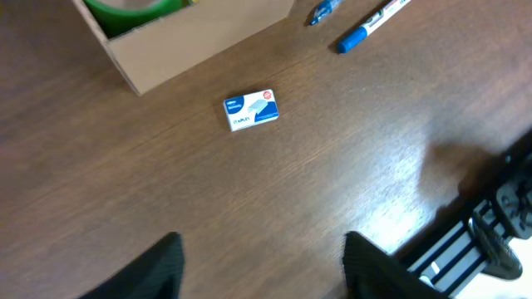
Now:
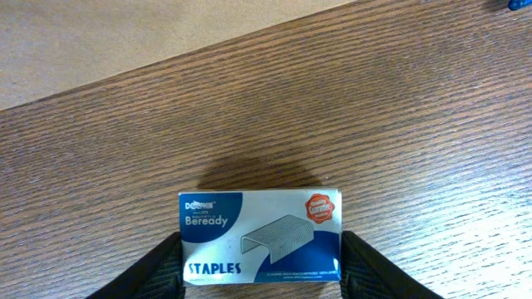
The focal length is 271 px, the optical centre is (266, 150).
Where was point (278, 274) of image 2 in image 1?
[260, 117]
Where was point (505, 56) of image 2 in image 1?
[314, 40]
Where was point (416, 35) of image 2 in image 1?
[285, 38]
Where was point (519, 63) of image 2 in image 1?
[318, 42]
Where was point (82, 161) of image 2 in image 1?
[181, 103]
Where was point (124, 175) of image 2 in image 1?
[199, 104]
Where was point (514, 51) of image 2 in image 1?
[316, 38]
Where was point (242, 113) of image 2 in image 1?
[234, 74]
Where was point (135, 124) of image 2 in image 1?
[197, 86]
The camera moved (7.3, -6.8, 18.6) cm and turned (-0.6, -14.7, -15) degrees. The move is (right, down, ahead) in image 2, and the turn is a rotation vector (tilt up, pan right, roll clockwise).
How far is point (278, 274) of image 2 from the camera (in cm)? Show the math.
In image 1: (260, 117)
Lens distortion: small
Without the rotation = (260, 117) rotated by (0.6, 14.7, 15) degrees = (340, 122)
Disparity in y = 122 - 274 = -152 px
Pixels from centre = 122 - 150 = -28 px
Depth = (focal length * move down - pixels from centre * move ahead) / disparity = (271 * (-6.8) - (-28) * 18.6) / (-152) = (-1842.8 - (-520.8)) / (-152) = -1322 / (-152) = 8.7 cm
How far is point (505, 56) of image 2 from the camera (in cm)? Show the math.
In image 1: (314, 40)
Lens distortion: small
Without the rotation = (314, 40) rotated by (0.6, 14.7, 15) degrees = (422, 53)
Disparity in x = 422 - 505 = -83 px
Pixels from centre = 422 - 266 = 156 px
Depth = (focal length * move right - pixels from centre * move ahead) / disparity = (271 * 7.3 - 156 * 18.6) / (-83) = (1978.3 - 2901.6) / (-83) = -923.3 / (-83) = 11.1 cm
